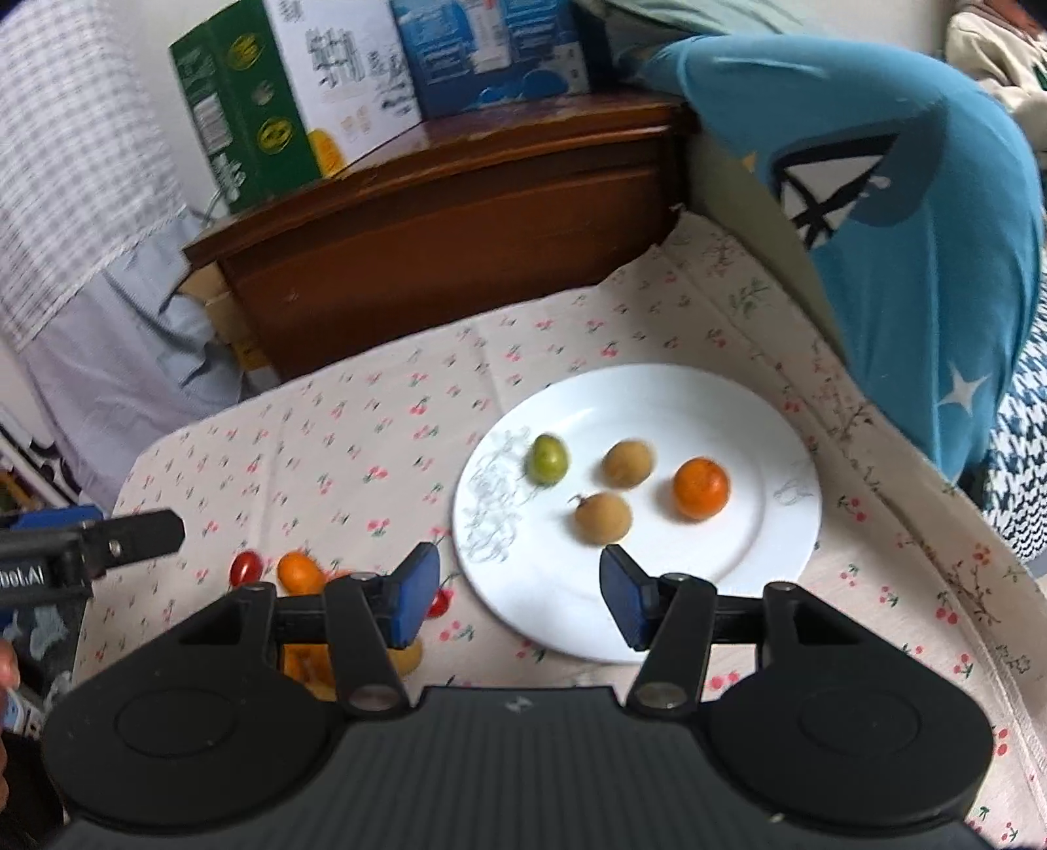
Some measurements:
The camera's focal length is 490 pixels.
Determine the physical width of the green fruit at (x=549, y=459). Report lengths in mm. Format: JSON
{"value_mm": 26}
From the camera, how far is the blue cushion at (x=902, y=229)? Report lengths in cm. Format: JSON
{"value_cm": 13.3}
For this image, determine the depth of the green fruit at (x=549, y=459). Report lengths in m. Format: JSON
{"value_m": 0.275}
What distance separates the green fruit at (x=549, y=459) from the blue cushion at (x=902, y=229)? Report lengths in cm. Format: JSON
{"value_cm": 21.5}
